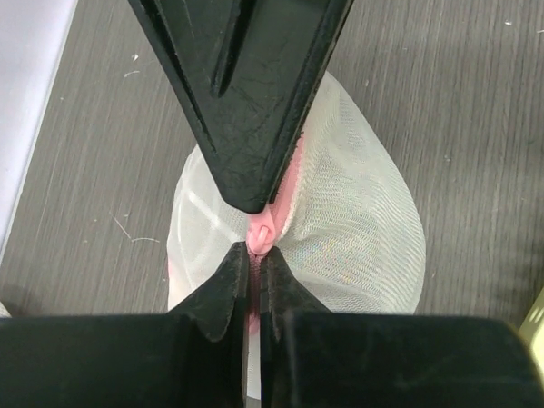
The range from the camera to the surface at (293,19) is 9.3 cm.
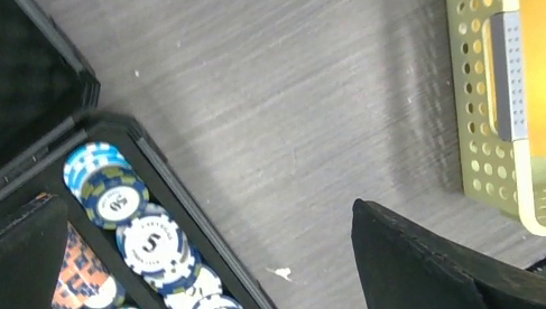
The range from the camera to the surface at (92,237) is 29.4 cm.
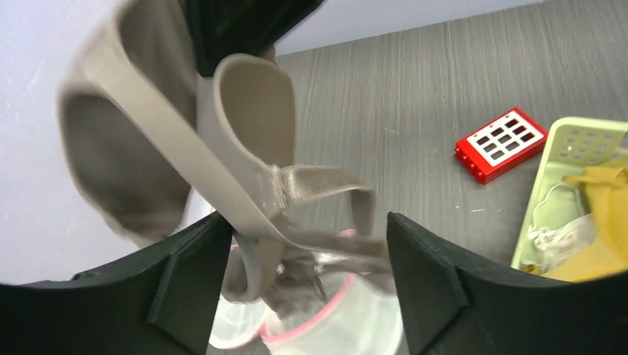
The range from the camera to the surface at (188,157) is 10.4 cm.
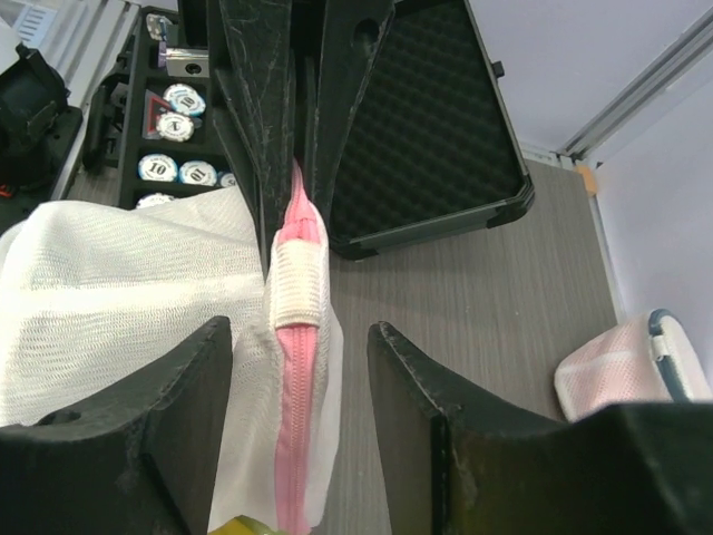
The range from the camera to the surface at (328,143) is 14.5 cm.
